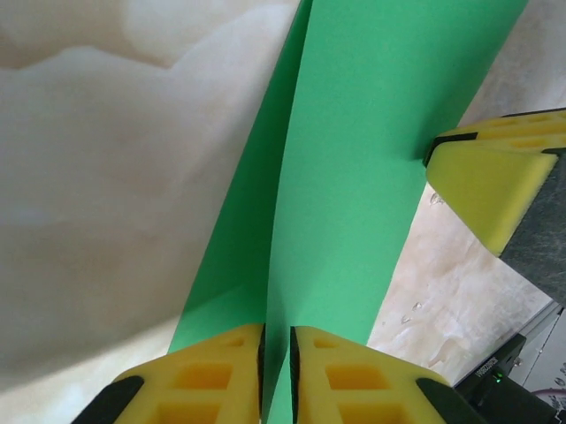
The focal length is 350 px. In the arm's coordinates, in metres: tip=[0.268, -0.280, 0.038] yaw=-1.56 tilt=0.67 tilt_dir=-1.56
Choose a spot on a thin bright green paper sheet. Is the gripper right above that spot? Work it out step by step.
Thin bright green paper sheet: pixel (392, 72)
Where the gripper would land: (238, 301)
Offset right in the image ≈ 0.061 m
Offset up in the image ≈ 0.064 m
Image right, in the arm's axes = (cos(yaw), sin(yaw)) = (cos(-1.56), sin(-1.56)) = (0.011, -1.000)
Image up, in the arm's axes = (-sin(yaw), cos(yaw)) = (1.000, 0.011)
Move = offset right × image right + offset up × image up = 0.061 × (0.011, -1.000) + 0.064 × (1.000, 0.011) = (0.065, -0.060) m
New position = tip + move = (0.268, -0.280) + (0.065, -0.060) = (0.333, -0.340) m
Distance to move = √(0.065² + (-0.060)²) = 0.088 m
Lined up (within 0.02 m)? 0.088 ≥ 0.02, so no
